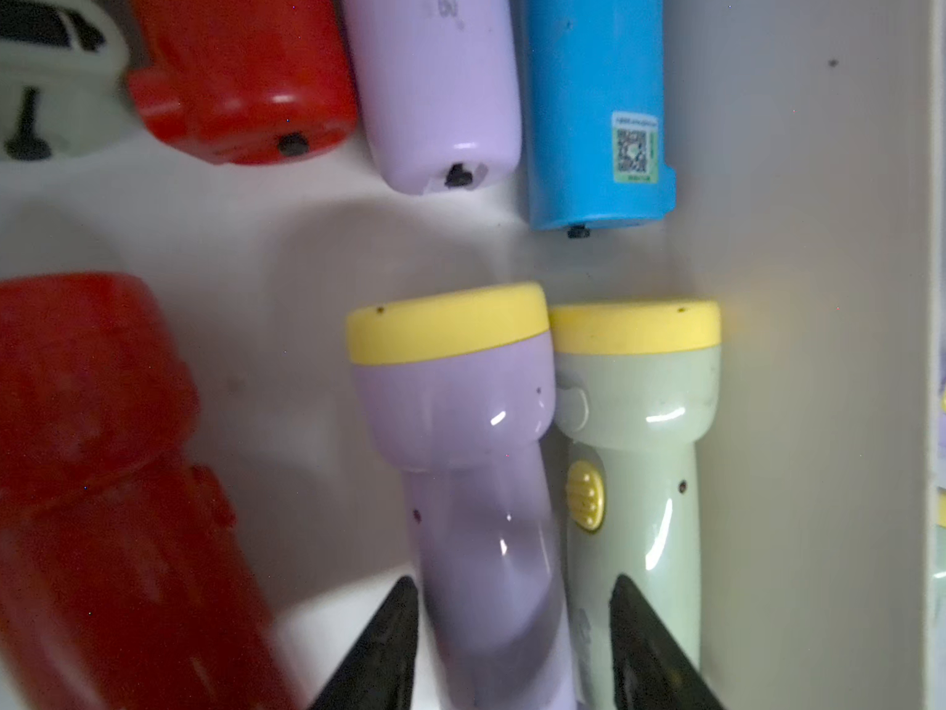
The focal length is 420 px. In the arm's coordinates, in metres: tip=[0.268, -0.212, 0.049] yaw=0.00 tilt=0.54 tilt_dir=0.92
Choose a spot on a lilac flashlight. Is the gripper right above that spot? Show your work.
Lilac flashlight: at (479, 496)
Spot straight below the gripper: (512, 593)
Offset right in the picture ≈ -0.008 m
Offset up in the picture ≈ 0.023 m
Picture right, in the arm's axes = (cos(yaw), sin(yaw)) = (cos(0.00), sin(0.00)) = (1.000, 0.000)
Picture up, in the arm's axes = (-sin(yaw), cos(yaw)) = (0.000, 1.000)
Move = offset right × picture right + offset up × picture up = -0.008 × (1.000, 0.000) + 0.023 × (0.000, 1.000) = (-0.008, 0.023) m
Goal = tip + move = (0.268, -0.212) + (-0.008, 0.023) = (0.260, -0.189) m
Length of the move = √((-0.008)² + 0.023²) = 0.024 m
Lined up (within 0.02 m)? 0.024 ≥ 0.02, so no
